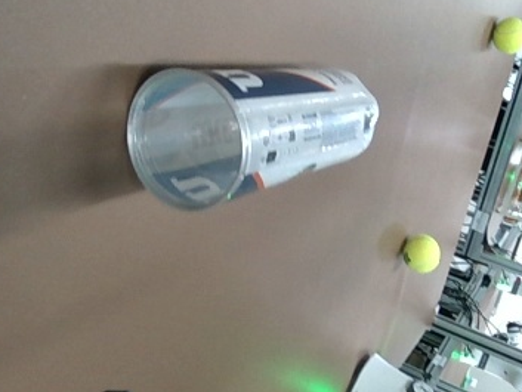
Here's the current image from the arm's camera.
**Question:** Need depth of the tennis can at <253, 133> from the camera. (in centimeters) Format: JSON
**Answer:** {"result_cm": 30.9}

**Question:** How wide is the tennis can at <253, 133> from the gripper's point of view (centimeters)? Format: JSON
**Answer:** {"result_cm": 7.5}

